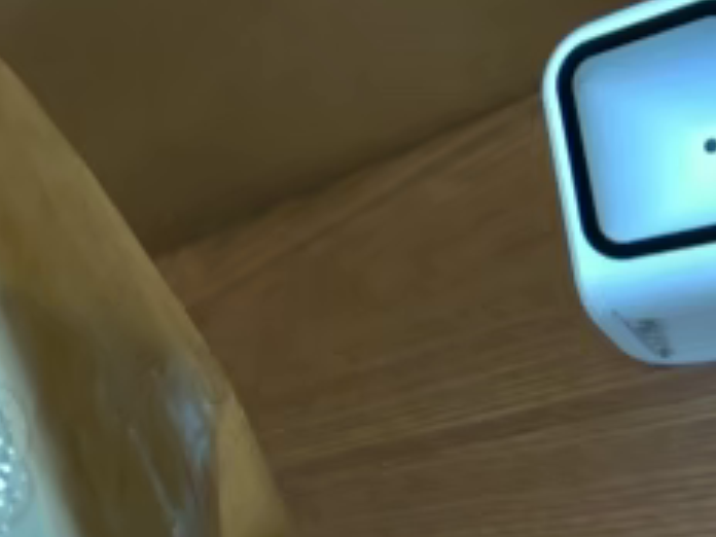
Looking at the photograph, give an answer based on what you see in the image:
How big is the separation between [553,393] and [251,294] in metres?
0.216

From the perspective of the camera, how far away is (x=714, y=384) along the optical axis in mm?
427

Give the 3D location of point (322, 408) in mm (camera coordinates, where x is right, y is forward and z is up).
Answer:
(-21, 548, -76)

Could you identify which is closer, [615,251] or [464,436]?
[615,251]

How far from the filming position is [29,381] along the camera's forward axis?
62 millimetres

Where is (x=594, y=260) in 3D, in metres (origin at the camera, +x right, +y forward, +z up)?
(0.087, 0.402, 0.003)

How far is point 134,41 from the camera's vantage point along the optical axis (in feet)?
1.655

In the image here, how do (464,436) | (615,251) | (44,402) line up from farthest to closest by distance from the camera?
(464,436), (615,251), (44,402)

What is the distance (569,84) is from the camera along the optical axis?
41.3 cm

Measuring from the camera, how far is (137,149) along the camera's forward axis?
0.591m

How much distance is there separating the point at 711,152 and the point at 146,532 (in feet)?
1.130

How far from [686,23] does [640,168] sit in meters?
0.054

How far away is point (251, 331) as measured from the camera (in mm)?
605

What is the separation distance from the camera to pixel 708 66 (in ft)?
1.253

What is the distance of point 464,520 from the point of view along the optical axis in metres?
0.472

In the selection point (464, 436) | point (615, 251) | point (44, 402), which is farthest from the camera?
point (464, 436)

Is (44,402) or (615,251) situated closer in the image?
(44,402)

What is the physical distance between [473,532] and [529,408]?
0.200 ft

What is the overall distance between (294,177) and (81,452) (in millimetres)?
557

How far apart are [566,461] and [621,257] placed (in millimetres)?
105

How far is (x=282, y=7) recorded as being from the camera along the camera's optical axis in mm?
487

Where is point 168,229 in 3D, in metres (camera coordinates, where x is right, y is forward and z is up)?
(-0.131, 0.675, 0.026)
